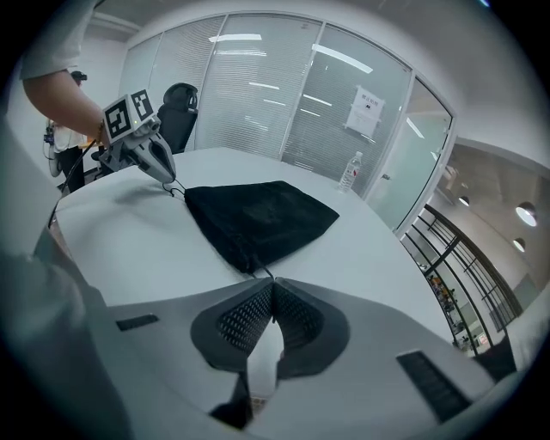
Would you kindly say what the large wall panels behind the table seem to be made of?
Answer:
They seem to be made of glass, with blinds visible in them.
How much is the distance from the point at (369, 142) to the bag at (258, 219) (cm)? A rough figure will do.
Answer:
~154 centimetres
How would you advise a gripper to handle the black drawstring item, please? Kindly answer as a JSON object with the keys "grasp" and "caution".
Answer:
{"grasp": "Pinch a drawstring or a fold of the fabric and lift gently.", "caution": "The fabric is soft and may sag or shift, so move slowly and avoid tugging hard on the strings."}
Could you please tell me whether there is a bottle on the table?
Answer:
Yes, there is a bottle standing near the far edge of the table.
